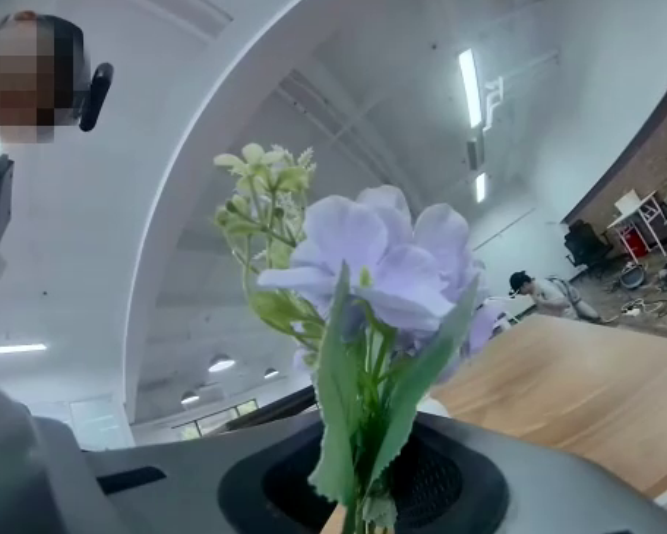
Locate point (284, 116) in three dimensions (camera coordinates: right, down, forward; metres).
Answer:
(-0.577, -1.676, 2.277)

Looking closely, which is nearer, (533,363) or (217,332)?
(533,363)

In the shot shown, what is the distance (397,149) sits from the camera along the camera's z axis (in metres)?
3.297

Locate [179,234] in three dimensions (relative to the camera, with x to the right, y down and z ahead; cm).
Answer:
(-101.8, -23.1, 135.3)

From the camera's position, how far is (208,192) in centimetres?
265.4

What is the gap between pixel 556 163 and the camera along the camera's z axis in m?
2.764

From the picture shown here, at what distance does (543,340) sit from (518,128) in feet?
15.262

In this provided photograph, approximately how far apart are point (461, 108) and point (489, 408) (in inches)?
160.34

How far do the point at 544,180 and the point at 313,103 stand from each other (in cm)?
488.7

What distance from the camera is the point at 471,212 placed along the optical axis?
522.3 centimetres

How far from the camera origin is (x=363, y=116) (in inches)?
101.47

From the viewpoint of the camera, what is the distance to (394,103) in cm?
253.4

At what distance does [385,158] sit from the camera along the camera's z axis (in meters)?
3.241

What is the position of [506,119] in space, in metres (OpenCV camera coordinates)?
(2.781, -2.641, 2.747)

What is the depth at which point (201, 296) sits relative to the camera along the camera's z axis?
394.4 cm

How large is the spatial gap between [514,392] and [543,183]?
5702 mm

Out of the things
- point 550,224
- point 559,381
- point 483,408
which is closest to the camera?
point 559,381

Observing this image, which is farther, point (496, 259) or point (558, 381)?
point (496, 259)

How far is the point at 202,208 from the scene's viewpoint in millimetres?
2786

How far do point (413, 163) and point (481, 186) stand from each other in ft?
5.232

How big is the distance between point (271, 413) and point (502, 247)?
6115 millimetres

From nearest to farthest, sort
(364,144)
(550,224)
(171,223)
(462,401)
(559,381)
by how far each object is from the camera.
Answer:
(559,381), (462,401), (171,223), (364,144), (550,224)

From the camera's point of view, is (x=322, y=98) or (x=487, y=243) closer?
(x=322, y=98)
